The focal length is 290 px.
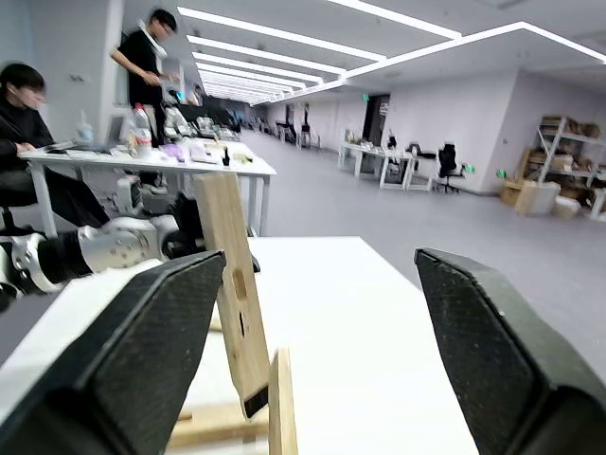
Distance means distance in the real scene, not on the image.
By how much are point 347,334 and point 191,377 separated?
45.2 cm

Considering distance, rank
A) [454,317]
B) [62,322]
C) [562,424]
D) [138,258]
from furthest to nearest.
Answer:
1. [62,322]
2. [138,258]
3. [454,317]
4. [562,424]

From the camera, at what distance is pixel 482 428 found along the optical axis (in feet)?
0.214

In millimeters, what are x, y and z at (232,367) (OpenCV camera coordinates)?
(-78, 120, 273)

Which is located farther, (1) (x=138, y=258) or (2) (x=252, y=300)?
(1) (x=138, y=258)

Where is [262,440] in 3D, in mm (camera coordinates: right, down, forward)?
(-58, 219, 317)

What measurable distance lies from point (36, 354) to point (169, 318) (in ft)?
1.606

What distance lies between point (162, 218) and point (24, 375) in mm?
262

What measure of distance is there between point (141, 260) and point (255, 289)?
175mm

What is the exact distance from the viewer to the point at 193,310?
0.261 feet

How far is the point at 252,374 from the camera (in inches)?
11.07

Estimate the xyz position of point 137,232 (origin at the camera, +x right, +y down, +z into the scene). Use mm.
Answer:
(-213, -10, 346)

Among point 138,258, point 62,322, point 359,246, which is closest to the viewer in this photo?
point 138,258

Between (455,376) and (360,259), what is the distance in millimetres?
731

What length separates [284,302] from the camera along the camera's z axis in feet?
1.870

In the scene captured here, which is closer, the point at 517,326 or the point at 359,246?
the point at 517,326

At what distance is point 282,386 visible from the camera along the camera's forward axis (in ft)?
0.726

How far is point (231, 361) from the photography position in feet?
0.888

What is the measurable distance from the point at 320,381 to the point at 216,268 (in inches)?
14.28

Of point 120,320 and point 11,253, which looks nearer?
point 120,320

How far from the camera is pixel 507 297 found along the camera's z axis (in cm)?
6.3

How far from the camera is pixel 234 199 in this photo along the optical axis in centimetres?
26.6

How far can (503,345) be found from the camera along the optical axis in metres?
0.057
